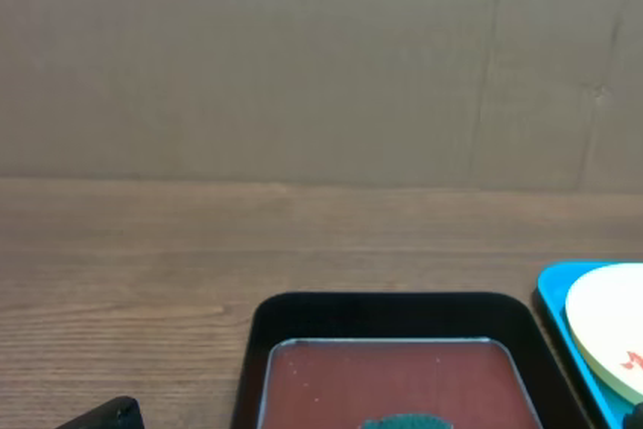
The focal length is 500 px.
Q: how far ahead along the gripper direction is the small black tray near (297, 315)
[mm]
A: 217 millimetres.
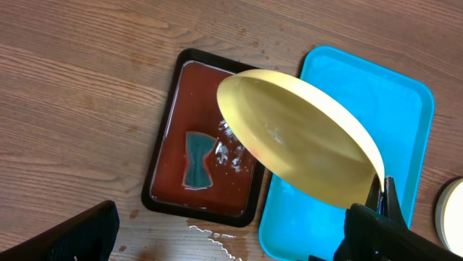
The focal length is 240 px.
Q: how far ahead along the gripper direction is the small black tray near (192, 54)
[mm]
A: 359 millimetres.
